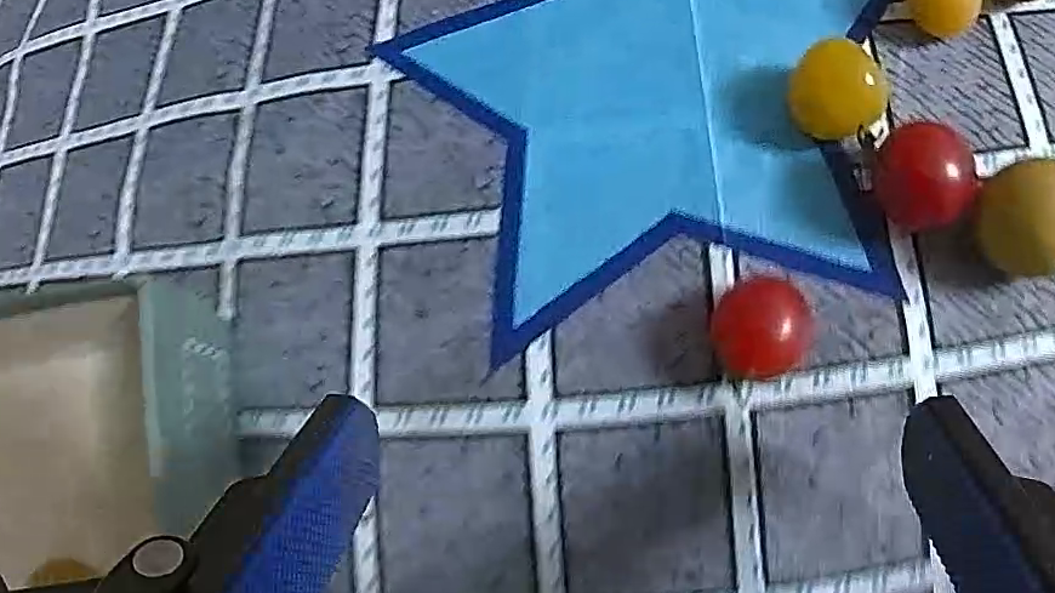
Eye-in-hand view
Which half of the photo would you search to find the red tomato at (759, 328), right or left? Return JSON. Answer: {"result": "right"}
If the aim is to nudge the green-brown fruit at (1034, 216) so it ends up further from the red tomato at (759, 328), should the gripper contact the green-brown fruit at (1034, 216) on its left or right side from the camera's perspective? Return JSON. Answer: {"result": "left"}
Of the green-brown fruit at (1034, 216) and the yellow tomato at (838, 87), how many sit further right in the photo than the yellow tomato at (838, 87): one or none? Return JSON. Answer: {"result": "one"}
